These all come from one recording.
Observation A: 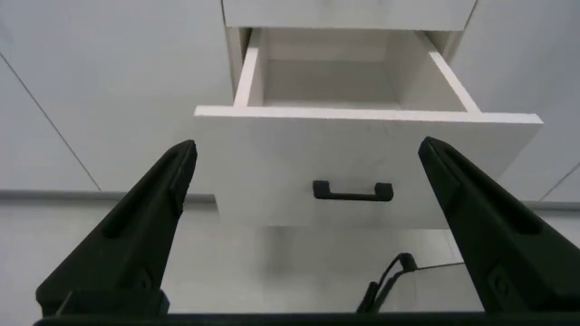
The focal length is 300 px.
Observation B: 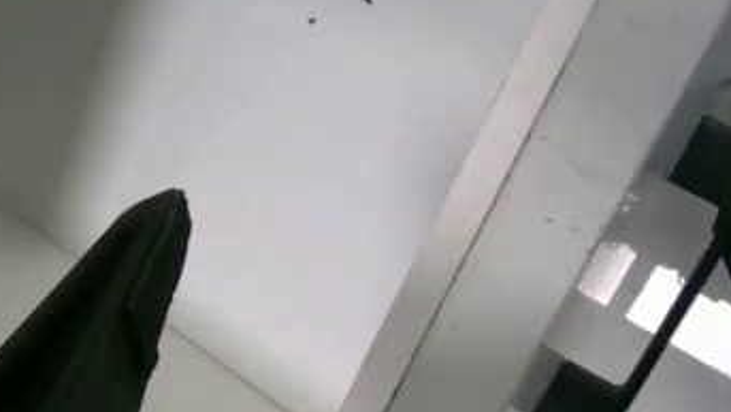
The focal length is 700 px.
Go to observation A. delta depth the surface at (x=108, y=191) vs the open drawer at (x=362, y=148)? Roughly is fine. Close to 0.42 m.
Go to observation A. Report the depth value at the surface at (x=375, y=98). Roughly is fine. Estimated at 0.62 m.
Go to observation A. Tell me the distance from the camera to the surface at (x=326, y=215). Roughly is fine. 0.42 m from the camera.
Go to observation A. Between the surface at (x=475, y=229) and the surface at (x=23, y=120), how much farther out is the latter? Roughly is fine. The surface at (x=23, y=120) is farther by 0.50 m.
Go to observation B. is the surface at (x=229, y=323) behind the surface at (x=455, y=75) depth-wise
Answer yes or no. yes
